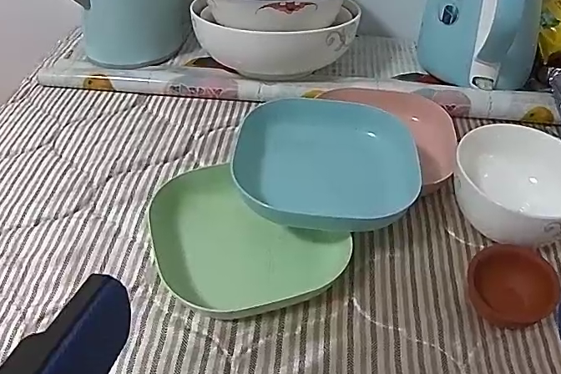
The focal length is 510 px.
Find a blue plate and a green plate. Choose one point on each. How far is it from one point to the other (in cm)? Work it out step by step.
Blue plate: pixel (319, 164), depth ≈ 41.5 cm
Green plate: pixel (230, 262), depth ≈ 36.6 cm
Offset in the image plane ≈ 9.5 cm
Depth offset = 41.5 − 36.6 = 4.9 cm
Total distance = √(offset in the image plane² + depth offset²) = √(9.5² + 4.9²) = 10.7 cm
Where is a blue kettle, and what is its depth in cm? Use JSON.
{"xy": [481, 13], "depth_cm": 53.2}
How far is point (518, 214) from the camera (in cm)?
35.4
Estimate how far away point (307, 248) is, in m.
0.379
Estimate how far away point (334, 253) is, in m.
0.367
